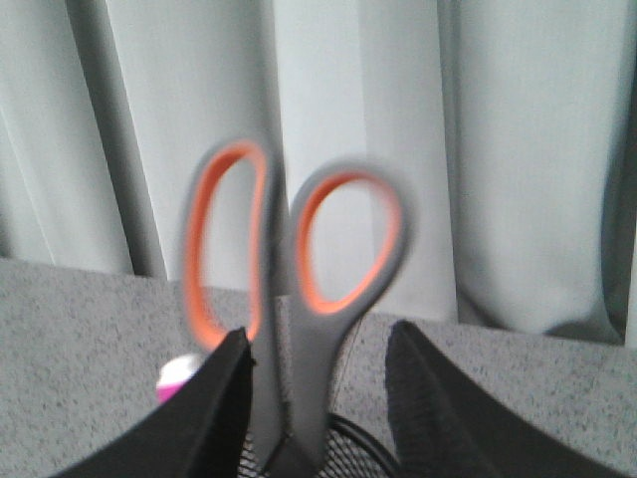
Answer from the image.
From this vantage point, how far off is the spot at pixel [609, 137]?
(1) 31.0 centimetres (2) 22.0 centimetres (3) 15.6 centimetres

1

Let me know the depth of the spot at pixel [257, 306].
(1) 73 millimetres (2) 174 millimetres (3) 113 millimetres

3

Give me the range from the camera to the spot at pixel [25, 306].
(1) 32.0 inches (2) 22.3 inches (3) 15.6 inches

3

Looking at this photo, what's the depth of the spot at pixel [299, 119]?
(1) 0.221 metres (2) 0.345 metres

2

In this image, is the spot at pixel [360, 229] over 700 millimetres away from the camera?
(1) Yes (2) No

2

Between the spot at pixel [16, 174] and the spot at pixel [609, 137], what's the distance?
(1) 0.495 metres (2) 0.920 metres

1

